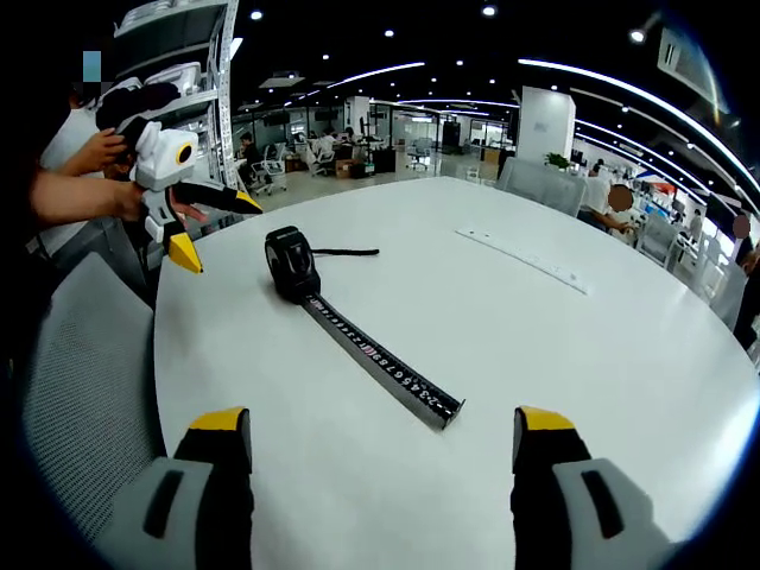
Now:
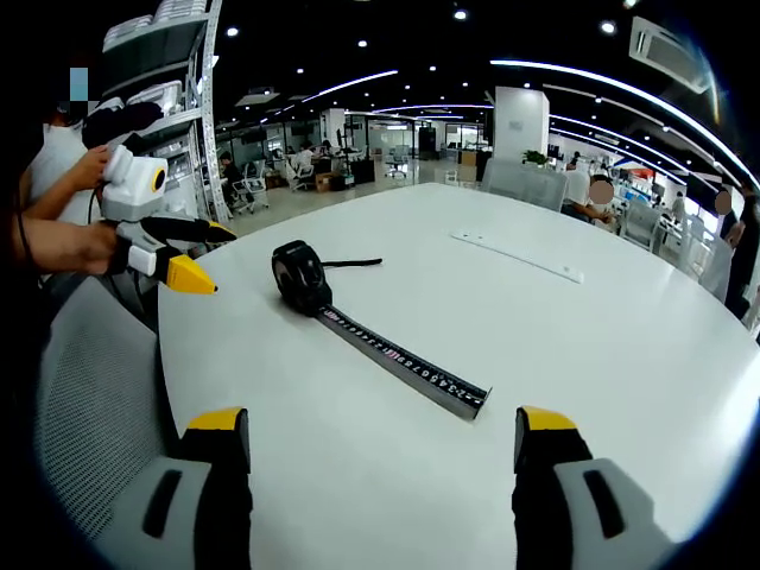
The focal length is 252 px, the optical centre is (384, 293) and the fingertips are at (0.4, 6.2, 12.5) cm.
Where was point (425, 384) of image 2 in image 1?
[397, 386]
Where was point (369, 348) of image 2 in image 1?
[348, 342]
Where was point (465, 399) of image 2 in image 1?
[435, 407]
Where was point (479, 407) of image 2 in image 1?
[448, 418]
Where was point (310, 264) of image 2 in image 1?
[298, 250]
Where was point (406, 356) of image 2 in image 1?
[383, 354]
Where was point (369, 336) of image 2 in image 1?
[350, 329]
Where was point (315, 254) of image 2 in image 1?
[305, 241]
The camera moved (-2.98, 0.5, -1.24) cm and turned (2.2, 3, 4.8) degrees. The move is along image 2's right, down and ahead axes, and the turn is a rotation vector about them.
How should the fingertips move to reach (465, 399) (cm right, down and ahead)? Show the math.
Match in image 1: (435, 407)
Lens distortion: too large to triangulate
Depth by eye ≈ 19.0 cm
Right of the camera ≈ 6.8 cm
Down from the camera ≈ 8.9 cm
Offset = (right, down, depth) − fingertips = (6.8, 8.9, 19.0) − (0.4, 6.2, 12.5) = (6.4, 2.7, 6.5) cm
Is that point where the fingertips would close? no
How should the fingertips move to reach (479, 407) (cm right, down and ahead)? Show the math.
Match in image 1: (448, 418)
Lens distortion: too large to triangulate
Depth by eye ≈ 18.1 cm
Right of the camera ≈ 7.8 cm
Down from the camera ≈ 9.4 cm
Offset = (right, down, depth) − fingertips = (7.8, 9.4, 18.1) − (0.4, 6.2, 12.5) = (7.4, 3.2, 5.6) cm
Is that point where the fingertips would close? no
